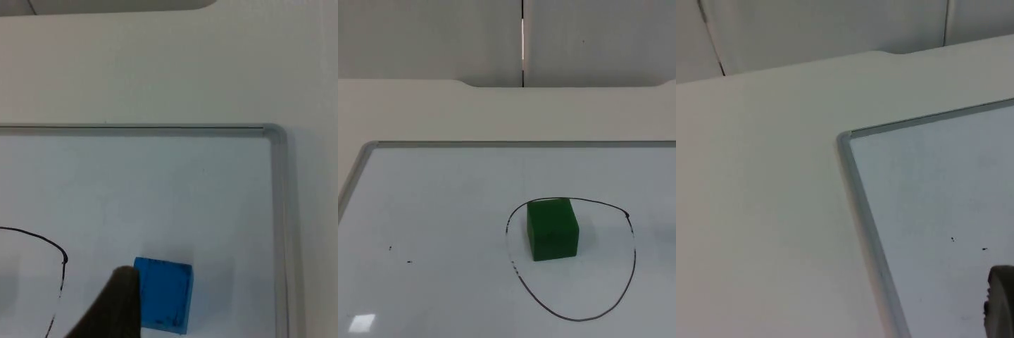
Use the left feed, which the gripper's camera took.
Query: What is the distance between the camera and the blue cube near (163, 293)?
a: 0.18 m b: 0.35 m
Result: b
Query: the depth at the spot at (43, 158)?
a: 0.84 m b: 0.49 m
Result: b
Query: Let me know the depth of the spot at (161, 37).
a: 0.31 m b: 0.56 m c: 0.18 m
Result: b
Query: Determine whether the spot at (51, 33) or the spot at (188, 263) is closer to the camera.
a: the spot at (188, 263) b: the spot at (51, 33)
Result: a
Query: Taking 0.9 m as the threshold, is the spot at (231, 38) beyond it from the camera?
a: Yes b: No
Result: b
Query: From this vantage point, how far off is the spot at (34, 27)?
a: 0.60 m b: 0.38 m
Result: a
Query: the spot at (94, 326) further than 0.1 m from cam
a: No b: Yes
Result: a
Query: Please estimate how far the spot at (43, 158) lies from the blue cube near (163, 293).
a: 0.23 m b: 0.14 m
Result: a
